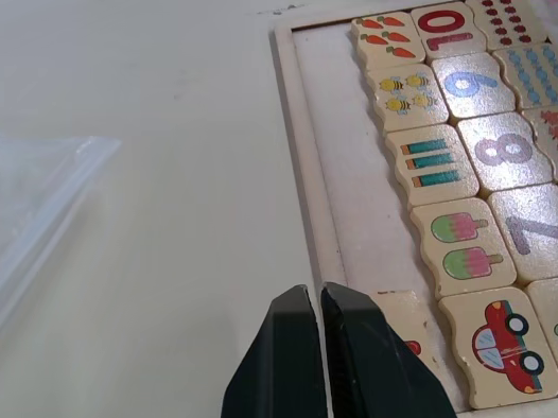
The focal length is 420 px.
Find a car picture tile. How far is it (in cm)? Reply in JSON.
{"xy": [501, 347], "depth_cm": 13.0}
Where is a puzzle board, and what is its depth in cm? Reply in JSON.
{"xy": [362, 233], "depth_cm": 15.4}
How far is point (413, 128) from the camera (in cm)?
17.1
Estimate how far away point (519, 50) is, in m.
0.185
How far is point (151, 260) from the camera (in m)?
0.160
